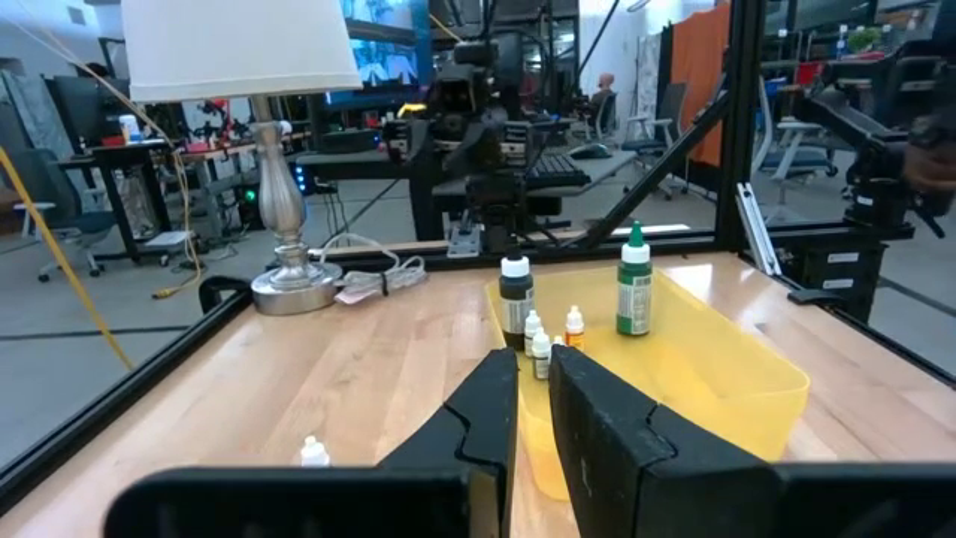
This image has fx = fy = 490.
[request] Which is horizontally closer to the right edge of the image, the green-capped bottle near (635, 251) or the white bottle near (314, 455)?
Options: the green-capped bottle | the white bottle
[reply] the green-capped bottle
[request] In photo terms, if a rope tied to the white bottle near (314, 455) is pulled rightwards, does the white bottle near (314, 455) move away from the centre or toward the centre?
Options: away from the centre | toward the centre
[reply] toward the centre
